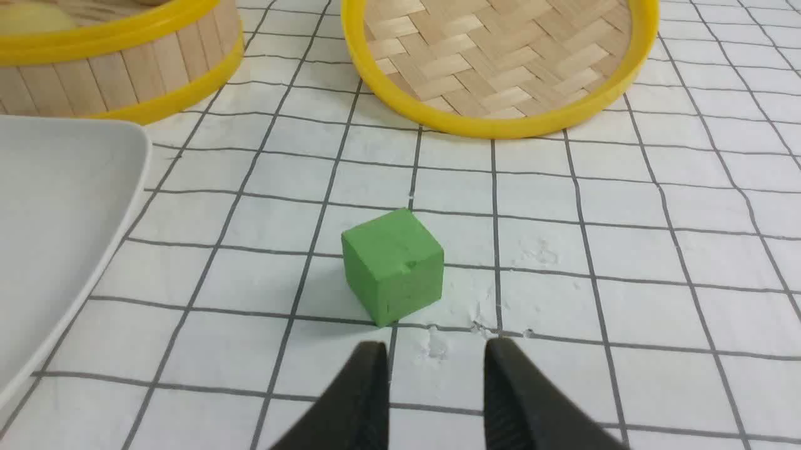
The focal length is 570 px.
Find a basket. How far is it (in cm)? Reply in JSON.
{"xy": [129, 67], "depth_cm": 34.5}
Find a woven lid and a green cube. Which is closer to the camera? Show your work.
Woven lid: at (490, 58), depth ≈ 41.1 cm
Green cube: at (393, 254), depth ≈ 24.4 cm
Comparison: 24.4 < 41.1
Answer: green cube
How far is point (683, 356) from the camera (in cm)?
25.4
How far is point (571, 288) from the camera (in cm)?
28.0
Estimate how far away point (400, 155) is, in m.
0.354
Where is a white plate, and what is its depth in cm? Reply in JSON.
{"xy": [73, 161], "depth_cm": 32.7}
